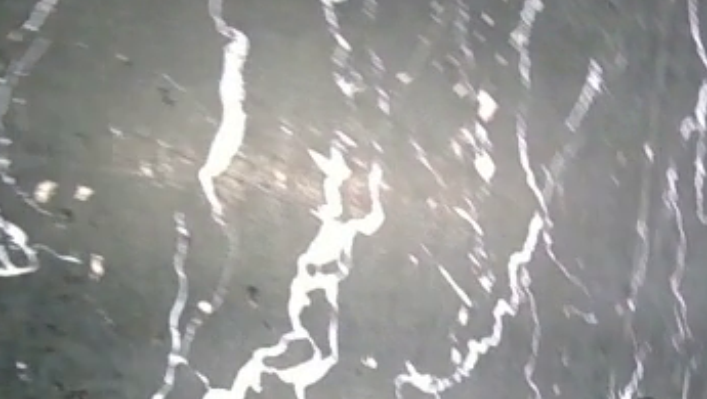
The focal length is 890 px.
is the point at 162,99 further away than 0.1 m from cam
Yep.

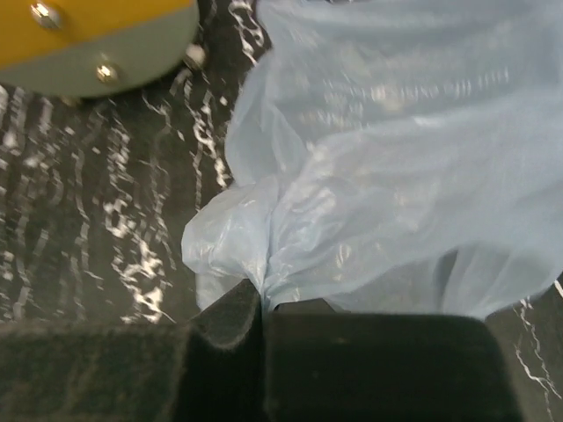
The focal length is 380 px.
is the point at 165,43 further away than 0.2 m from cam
Yep.

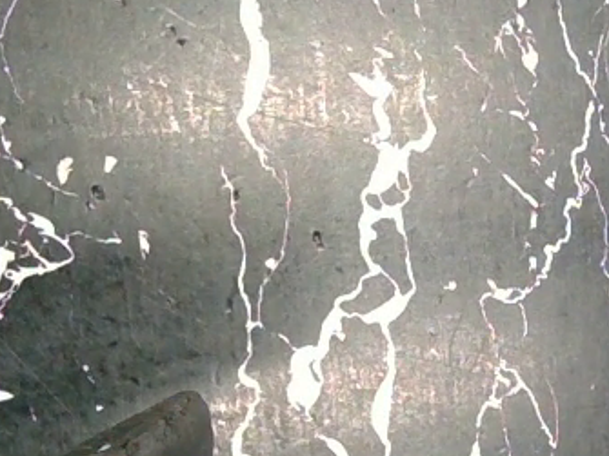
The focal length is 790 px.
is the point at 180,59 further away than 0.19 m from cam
Yep.

